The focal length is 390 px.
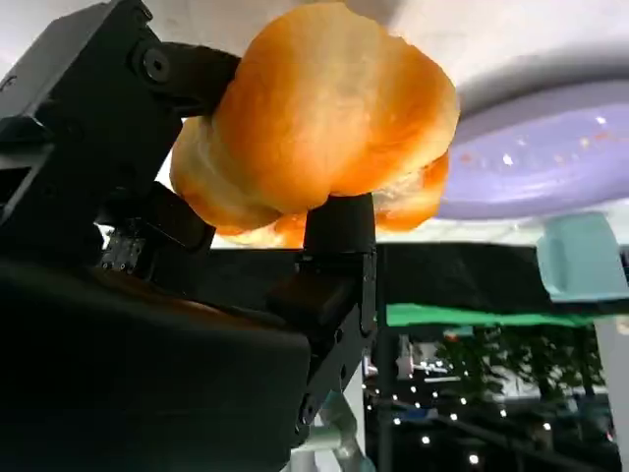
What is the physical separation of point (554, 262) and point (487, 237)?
0.121m

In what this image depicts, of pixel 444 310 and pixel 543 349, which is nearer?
pixel 444 310

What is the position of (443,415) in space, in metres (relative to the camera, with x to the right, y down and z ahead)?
(1.480, 2.023, 4.392)

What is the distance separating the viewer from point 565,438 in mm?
3721

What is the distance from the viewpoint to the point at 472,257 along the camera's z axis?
95.1 cm

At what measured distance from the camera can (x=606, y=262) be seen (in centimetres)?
42.0

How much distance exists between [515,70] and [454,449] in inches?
196.75

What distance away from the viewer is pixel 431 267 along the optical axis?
92.5 cm

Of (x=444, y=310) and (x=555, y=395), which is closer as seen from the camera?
(x=444, y=310)

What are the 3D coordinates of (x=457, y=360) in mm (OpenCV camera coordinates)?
(1515, 1286, 4072)

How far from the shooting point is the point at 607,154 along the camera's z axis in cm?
26.3

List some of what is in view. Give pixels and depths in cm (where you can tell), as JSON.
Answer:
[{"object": "plate", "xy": [541, 158], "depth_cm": 27.3}, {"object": "mug", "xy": [585, 258], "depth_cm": 42.4}, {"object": "bread", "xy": [314, 129]}]

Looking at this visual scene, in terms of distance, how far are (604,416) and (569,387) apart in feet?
1.507

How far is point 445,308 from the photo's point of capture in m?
0.898

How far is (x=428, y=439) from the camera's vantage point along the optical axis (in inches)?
172.28

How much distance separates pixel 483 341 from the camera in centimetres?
394.0

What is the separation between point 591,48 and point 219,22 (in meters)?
0.156

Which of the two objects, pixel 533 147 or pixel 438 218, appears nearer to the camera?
pixel 533 147
